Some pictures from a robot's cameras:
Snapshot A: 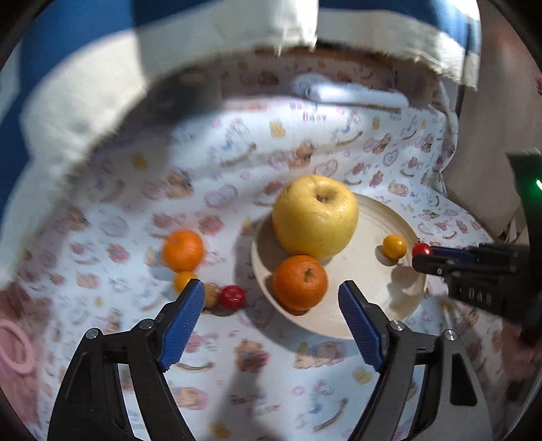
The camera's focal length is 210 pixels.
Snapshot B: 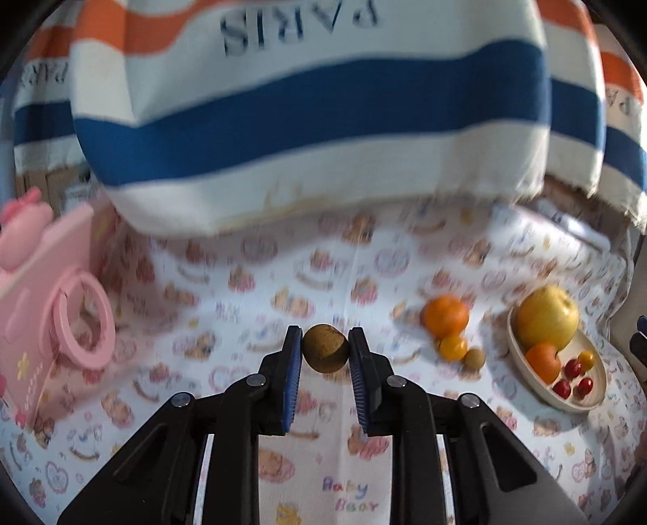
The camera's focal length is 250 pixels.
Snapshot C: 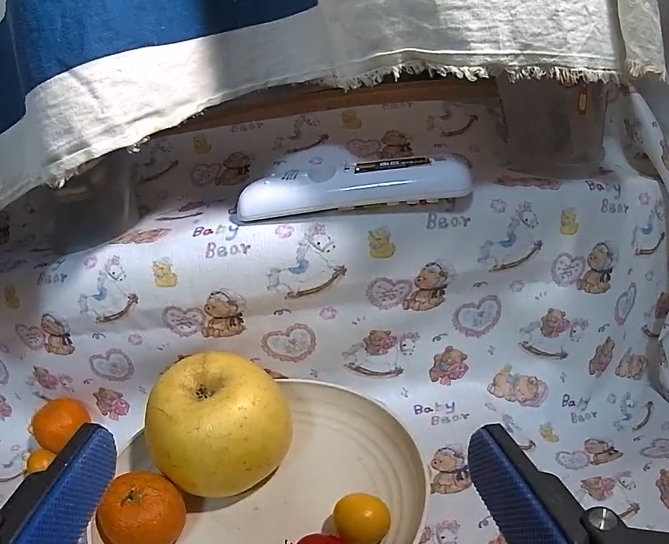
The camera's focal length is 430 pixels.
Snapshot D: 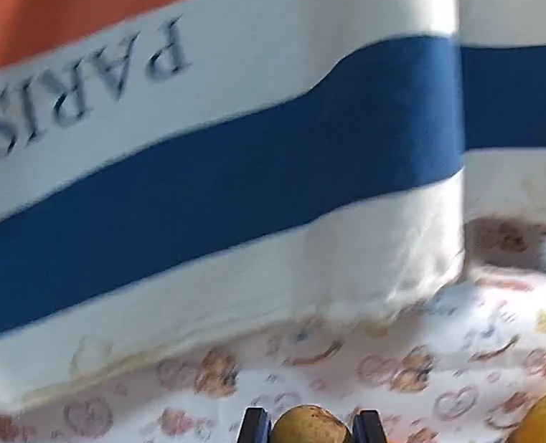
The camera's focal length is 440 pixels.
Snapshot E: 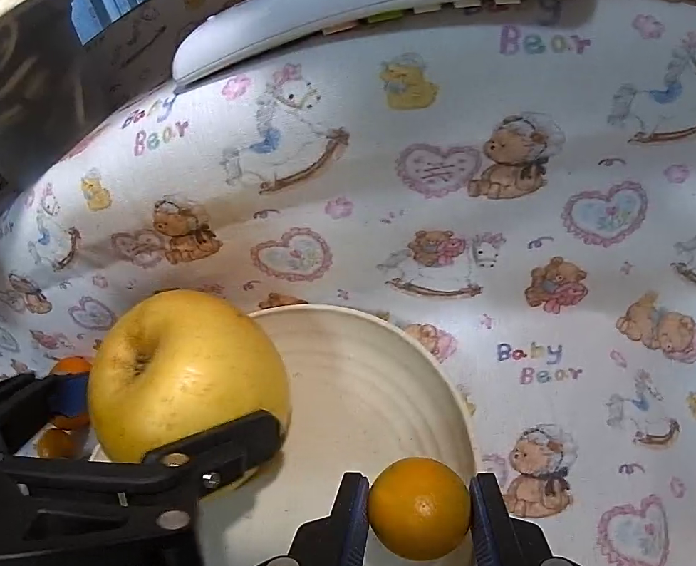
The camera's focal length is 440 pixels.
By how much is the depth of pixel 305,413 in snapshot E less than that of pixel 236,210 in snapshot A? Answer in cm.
5.7
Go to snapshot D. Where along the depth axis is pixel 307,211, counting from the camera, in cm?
21.2
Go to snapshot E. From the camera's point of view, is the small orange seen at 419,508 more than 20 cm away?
No
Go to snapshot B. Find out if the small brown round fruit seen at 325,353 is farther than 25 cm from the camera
No
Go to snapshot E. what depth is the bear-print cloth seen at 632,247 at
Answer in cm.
15.9
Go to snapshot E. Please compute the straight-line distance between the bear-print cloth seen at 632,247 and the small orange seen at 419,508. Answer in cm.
14.2
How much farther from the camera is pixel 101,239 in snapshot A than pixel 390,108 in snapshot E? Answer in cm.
5.8
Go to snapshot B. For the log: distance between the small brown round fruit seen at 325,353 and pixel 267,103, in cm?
16.2
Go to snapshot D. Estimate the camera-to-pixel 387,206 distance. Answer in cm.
17.3
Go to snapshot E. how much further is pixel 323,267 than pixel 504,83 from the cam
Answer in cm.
7.4
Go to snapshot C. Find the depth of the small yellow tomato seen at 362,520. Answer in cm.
18.3
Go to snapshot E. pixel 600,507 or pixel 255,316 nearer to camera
pixel 600,507
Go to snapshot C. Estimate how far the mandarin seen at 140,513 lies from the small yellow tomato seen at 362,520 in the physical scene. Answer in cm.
11.5
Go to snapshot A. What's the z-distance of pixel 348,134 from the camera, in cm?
21.2
